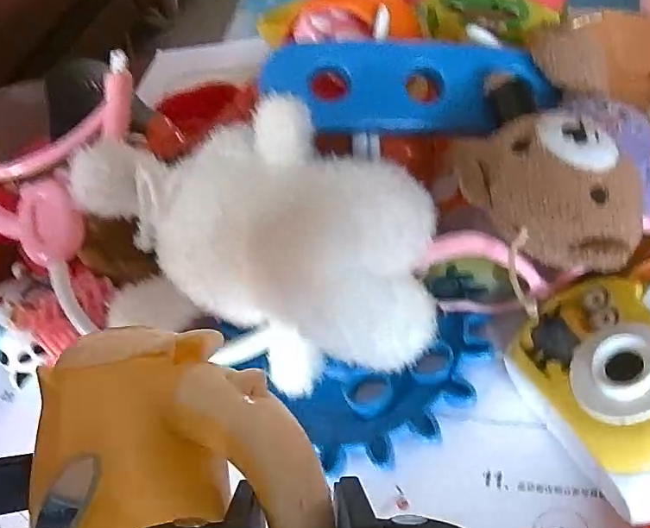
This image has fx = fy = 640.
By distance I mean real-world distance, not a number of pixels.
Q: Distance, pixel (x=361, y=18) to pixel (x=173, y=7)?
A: 152.7 cm
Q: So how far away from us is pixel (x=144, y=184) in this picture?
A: 25.7 cm
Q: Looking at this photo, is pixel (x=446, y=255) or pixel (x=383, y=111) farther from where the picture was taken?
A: Pixel (x=383, y=111)
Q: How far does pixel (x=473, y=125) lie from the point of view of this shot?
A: 25.6 cm
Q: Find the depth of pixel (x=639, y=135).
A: 21.5 cm
